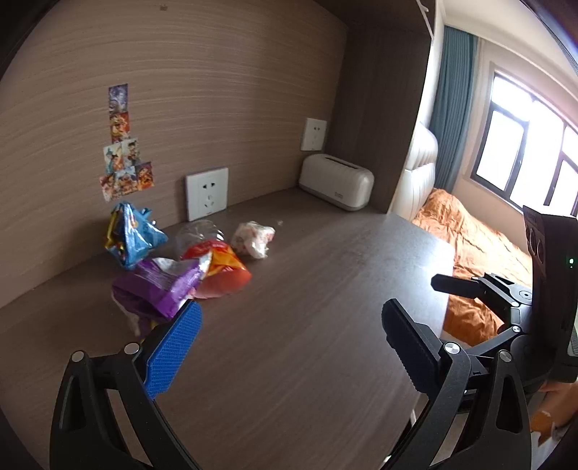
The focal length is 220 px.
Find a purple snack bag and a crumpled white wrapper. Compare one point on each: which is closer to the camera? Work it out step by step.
Purple snack bag: pixel (159, 286), depth ≈ 16.1 cm
Crumpled white wrapper: pixel (253, 238), depth ≈ 29.4 cm
Comparison: 16.1 < 29.4
Answer: purple snack bag
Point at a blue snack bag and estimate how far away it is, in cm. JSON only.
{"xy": [132, 234], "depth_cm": 23.0}
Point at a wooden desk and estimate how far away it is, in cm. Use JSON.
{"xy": [307, 380], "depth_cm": 18.2}
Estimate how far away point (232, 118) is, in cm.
33.3
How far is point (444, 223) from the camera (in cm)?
127.7
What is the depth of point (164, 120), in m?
0.247
